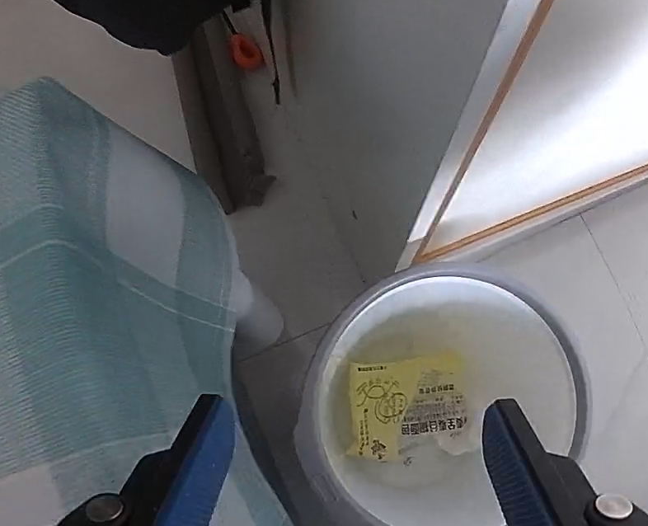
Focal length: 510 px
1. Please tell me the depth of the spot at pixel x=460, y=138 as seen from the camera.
0.232 m
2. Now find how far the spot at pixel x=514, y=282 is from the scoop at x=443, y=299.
I don't see any scoop in this image.
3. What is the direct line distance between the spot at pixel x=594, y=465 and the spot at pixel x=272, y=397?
0.398 m
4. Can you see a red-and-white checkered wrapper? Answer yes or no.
No
